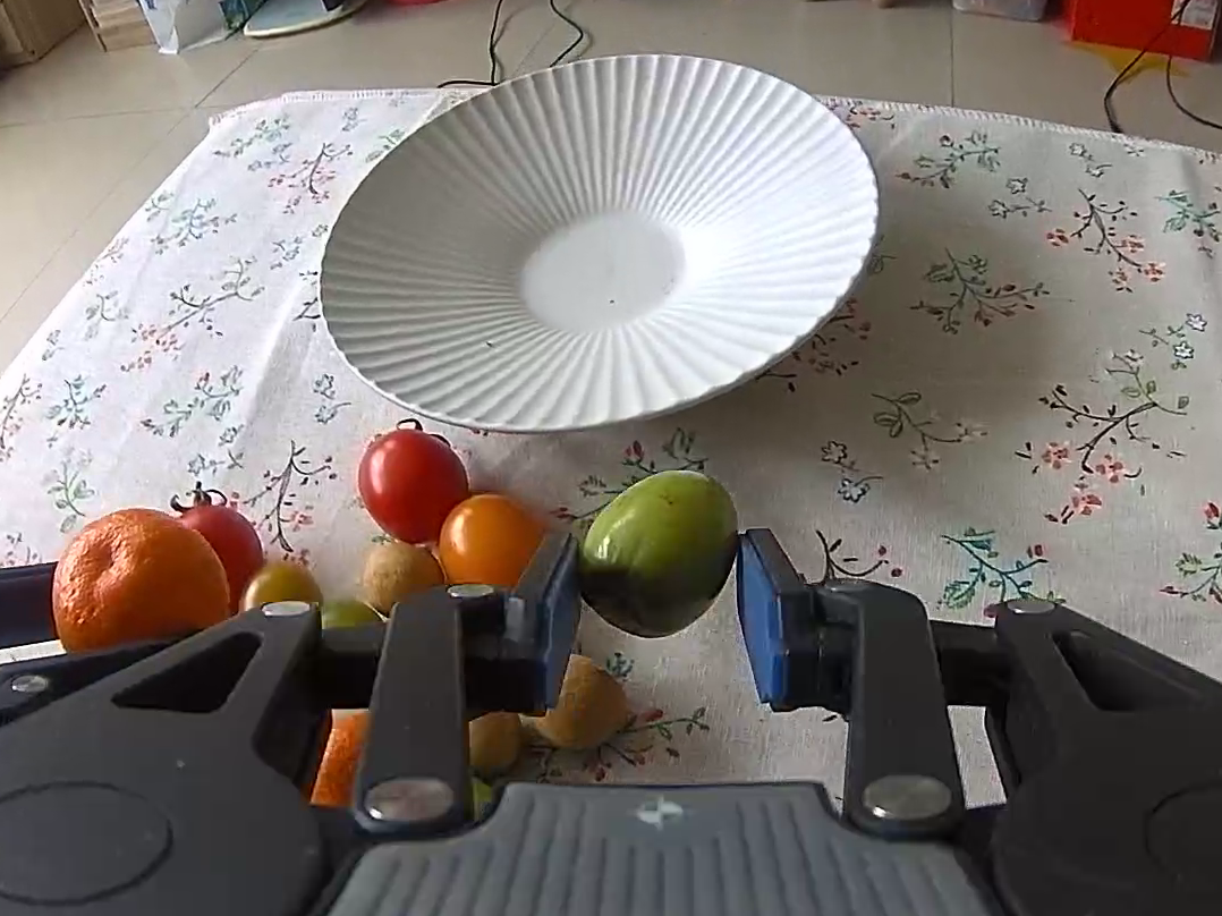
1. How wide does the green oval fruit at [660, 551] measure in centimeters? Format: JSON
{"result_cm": 2.5}
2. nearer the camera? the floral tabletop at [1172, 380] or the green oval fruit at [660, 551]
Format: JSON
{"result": "green oval fruit"}
